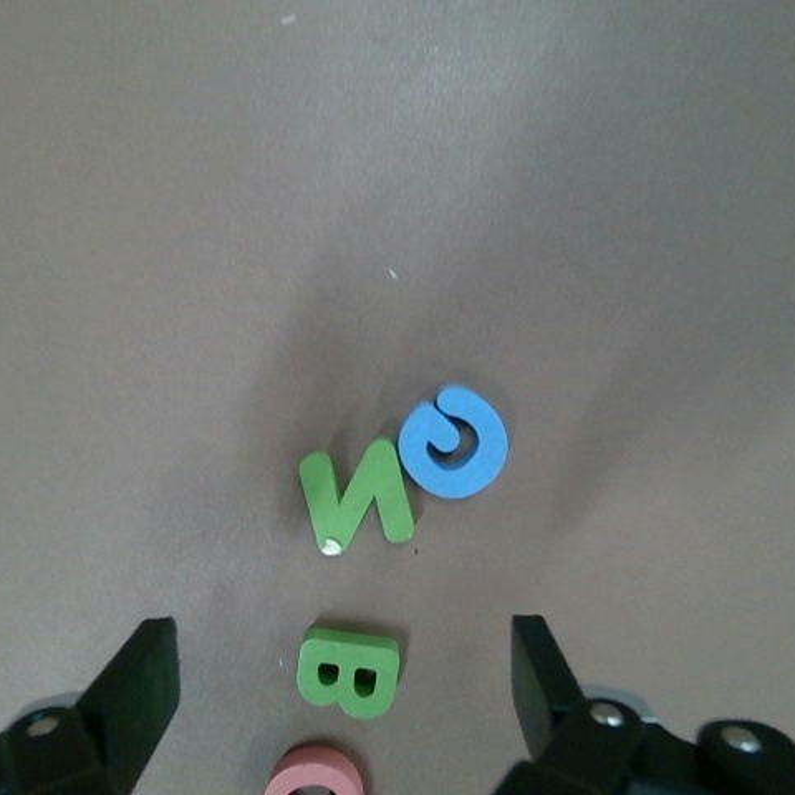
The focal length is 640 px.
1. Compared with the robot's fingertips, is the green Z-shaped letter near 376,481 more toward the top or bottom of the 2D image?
top
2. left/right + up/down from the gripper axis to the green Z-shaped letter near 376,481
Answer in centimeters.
0.8 cm right, then 3.2 cm up
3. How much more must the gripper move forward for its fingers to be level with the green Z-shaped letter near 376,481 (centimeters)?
3.2 cm
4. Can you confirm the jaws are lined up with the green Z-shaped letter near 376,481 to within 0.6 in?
no
